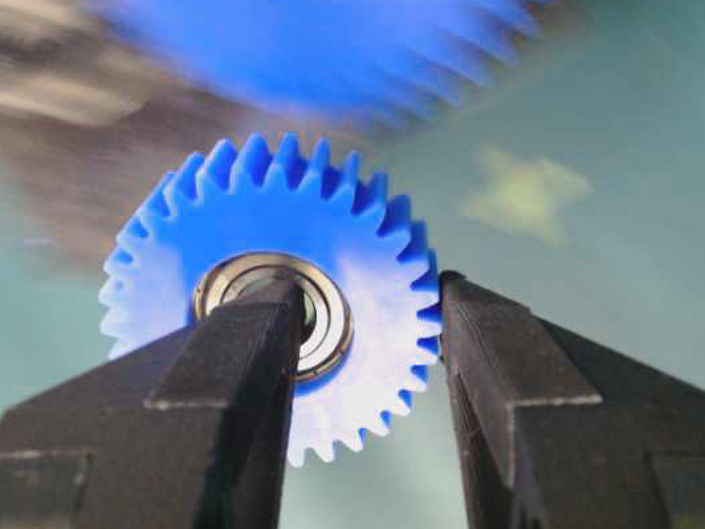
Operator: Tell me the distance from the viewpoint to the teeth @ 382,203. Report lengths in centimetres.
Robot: approx. 14.6 cm
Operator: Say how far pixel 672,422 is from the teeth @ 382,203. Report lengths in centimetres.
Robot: approx. 7.0 cm
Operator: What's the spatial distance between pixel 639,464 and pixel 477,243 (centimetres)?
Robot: approx. 16.9 cm
